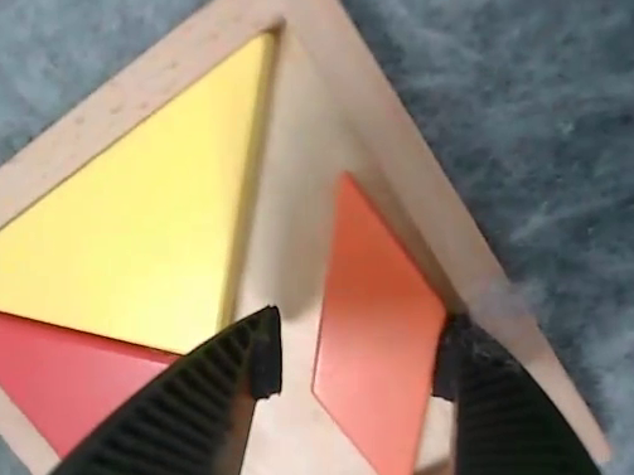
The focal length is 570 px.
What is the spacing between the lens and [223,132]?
0.403ft

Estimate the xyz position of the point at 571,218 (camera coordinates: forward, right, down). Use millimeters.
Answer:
(114, 51, -4)

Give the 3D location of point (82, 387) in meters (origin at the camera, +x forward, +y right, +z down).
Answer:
(0.150, -0.061, 0.039)

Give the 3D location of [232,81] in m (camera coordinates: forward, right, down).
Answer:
(0.118, -0.017, -0.032)

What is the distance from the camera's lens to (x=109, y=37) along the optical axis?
0.385ft

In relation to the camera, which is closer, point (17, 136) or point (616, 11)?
point (616, 11)

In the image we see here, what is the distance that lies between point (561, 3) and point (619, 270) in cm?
5.4

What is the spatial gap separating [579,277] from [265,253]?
0.227 feet

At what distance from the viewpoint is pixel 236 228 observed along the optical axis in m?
0.13

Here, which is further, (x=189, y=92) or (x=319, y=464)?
(x=319, y=464)

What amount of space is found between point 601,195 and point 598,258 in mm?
13

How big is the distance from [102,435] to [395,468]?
7.8 cm

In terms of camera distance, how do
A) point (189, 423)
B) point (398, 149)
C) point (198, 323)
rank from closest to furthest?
point (189, 423)
point (398, 149)
point (198, 323)

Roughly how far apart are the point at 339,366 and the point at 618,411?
6.3 centimetres

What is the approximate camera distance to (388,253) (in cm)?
12.5

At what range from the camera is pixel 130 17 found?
0.12m

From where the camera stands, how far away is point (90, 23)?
117 mm

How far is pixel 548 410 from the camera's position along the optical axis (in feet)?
0.32

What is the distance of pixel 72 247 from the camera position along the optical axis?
138 mm

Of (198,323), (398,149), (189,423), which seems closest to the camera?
(189,423)

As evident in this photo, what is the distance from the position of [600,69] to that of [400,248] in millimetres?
52

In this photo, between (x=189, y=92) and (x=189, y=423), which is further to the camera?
(x=189, y=92)

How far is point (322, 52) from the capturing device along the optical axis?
111mm
